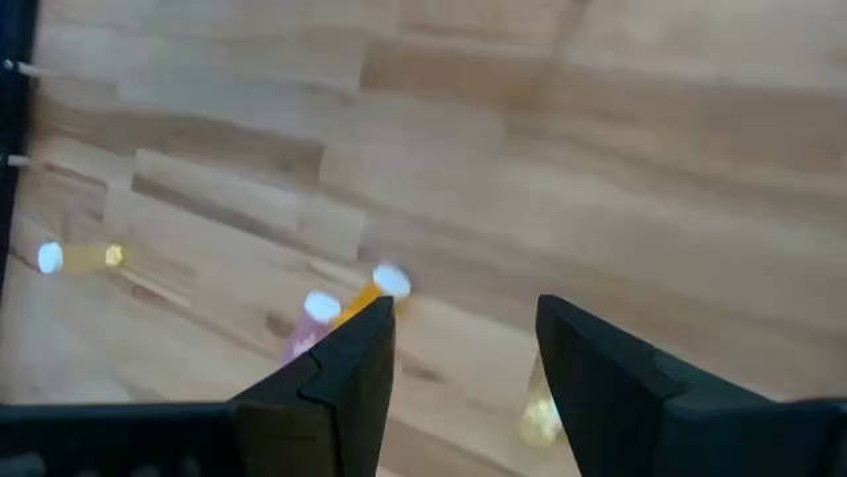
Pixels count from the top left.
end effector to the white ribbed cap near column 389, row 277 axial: 17 cm
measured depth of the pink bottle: 32 cm
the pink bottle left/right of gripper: left
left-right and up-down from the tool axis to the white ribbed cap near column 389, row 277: left 4 cm and down 7 cm
